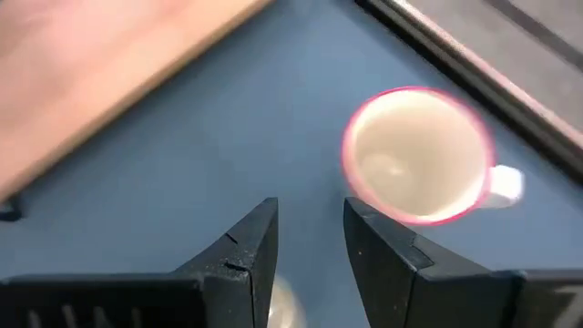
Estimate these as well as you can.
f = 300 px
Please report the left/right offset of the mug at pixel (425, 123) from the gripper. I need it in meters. Right: 0.083 meters.
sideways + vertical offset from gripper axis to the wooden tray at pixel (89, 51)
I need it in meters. Left: 0.228 meters; up: 0.060 meters.
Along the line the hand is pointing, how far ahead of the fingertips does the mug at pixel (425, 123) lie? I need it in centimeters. 10.9 centimeters.
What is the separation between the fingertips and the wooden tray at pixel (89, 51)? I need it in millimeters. 333 millimeters.
